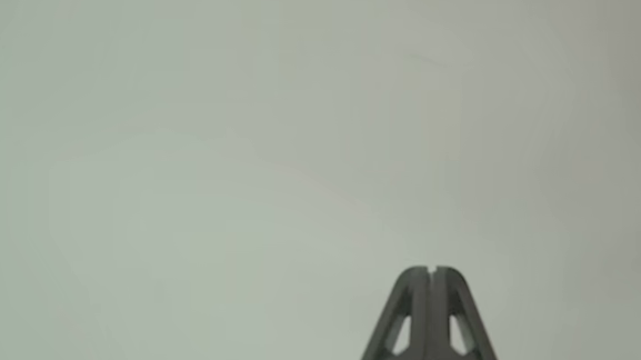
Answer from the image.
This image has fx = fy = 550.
1. Is distance camera to point column 488, row 265 smaller than 0.4 metres? Answer yes or no.
no
2. Is it the case that point column 210, row 357 lies farther from the camera than point column 73, row 12? Answer yes or no.
yes
3. Is point column 216, row 331 in front of point column 376, row 131, as seen from the camera? Answer yes or no.
no
4. Give me the direct distance from point column 488, row 265 to point column 533, row 347. No need to be exact.
approx. 0.16 metres
5. Compute the norm of the vector from point column 216, row 331 to point column 376, row 131. No need to be exact.
approx. 0.37 metres
6. Kindly provide the distance between point column 44, row 298 and point column 73, row 12. No need to be exact.
approx. 0.38 metres
